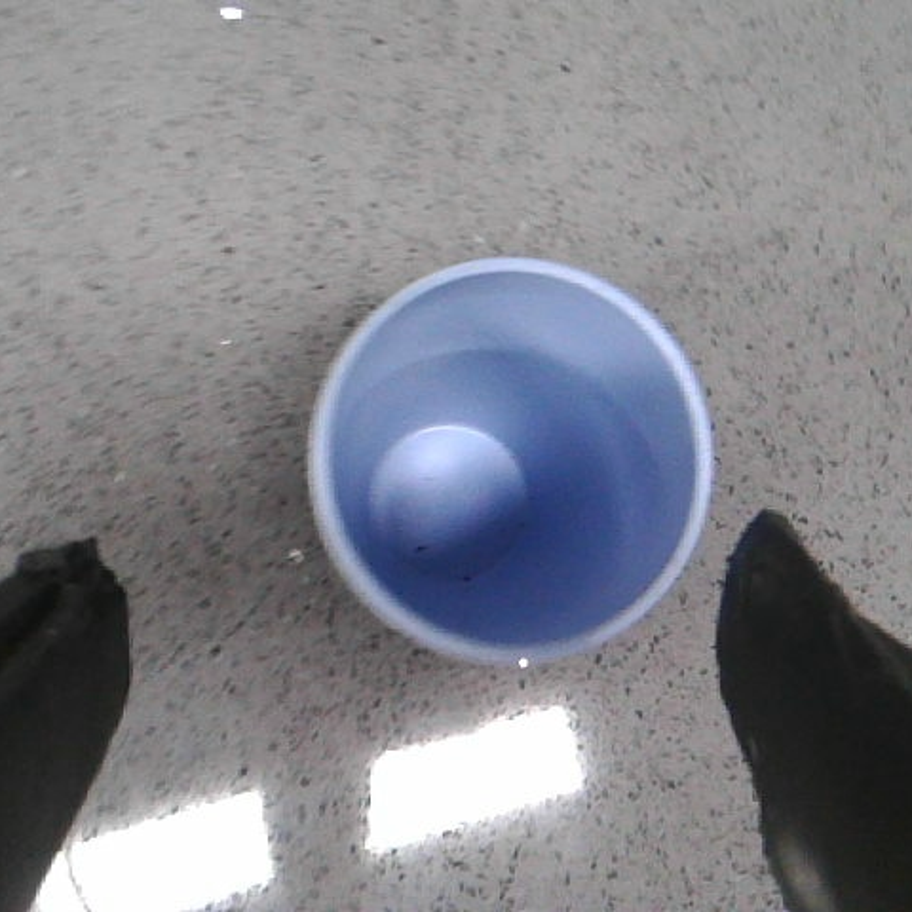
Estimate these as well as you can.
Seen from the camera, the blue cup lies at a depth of 27.9 centimetres.
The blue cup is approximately 7.8 centimetres in width.
